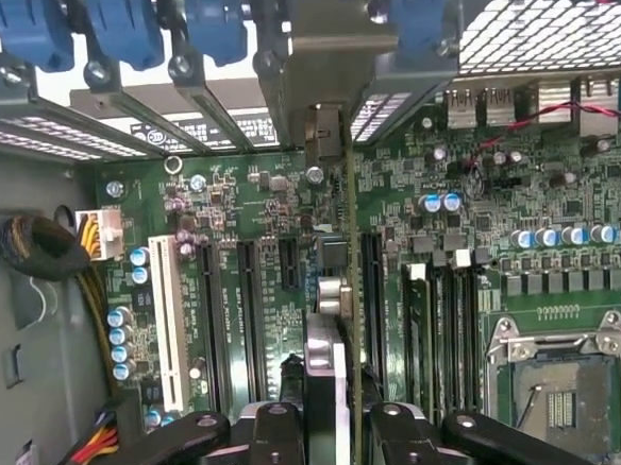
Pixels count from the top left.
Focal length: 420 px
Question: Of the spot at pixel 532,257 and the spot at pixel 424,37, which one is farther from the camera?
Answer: The spot at pixel 532,257.

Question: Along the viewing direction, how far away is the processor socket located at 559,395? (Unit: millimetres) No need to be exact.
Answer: Approx. 215 mm.

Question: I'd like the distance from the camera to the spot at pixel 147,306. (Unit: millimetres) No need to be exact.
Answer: Approx. 207 mm.

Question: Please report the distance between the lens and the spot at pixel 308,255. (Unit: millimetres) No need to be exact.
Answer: Approx. 210 mm.

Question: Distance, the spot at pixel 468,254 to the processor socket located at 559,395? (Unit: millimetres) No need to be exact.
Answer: Approx. 97 mm.

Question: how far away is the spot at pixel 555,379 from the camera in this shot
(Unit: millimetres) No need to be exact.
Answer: Approx. 214 mm.

